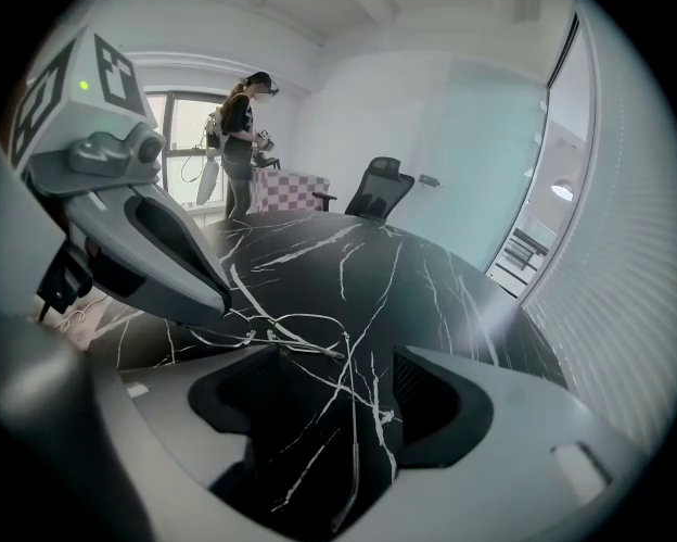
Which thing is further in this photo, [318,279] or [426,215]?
[426,215]

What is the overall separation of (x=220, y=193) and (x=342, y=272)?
3.167 meters

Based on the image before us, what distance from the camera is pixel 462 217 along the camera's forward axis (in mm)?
1194

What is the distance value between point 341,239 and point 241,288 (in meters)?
0.242

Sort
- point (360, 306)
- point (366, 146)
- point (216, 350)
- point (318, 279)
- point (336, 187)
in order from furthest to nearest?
point (336, 187), point (366, 146), point (318, 279), point (360, 306), point (216, 350)

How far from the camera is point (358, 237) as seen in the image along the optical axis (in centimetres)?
40.6

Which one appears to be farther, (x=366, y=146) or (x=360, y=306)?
(x=366, y=146)

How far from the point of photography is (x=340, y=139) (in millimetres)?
1721

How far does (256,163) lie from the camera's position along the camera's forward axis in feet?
4.112

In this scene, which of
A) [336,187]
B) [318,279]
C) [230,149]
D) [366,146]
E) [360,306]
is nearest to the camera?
[360,306]

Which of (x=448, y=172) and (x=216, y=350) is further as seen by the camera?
(x=448, y=172)

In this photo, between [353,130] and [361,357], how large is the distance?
224.0 cm

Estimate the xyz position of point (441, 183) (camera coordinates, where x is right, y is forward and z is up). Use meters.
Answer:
(0.901, 1.210, 0.767)

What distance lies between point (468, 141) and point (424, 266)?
149.8 centimetres

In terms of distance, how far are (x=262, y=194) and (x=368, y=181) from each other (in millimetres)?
922

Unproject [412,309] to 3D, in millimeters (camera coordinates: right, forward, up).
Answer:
(105, 219, -54)

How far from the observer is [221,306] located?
8.7cm

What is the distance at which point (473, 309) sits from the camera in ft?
0.831

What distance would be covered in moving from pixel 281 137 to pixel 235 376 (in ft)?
10.627

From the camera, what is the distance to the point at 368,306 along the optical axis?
0.205 metres

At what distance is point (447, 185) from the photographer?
3.879 ft

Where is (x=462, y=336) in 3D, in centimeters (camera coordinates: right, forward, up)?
(17.4, 19.1, -9.1)

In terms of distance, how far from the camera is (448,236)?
4.326ft
